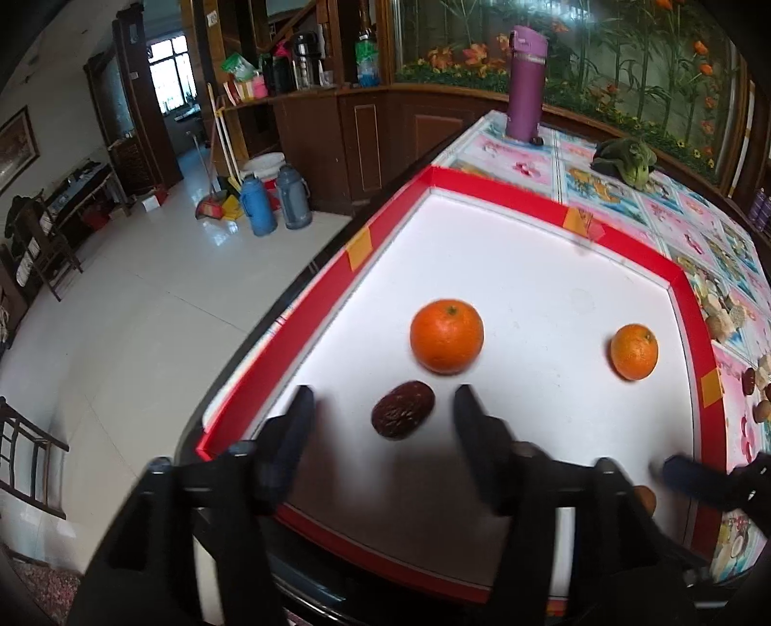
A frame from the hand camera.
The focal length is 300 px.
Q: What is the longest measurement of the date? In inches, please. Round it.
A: 1 inch
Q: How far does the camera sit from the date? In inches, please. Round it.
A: 4 inches
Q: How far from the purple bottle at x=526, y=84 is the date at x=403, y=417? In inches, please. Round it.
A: 21 inches
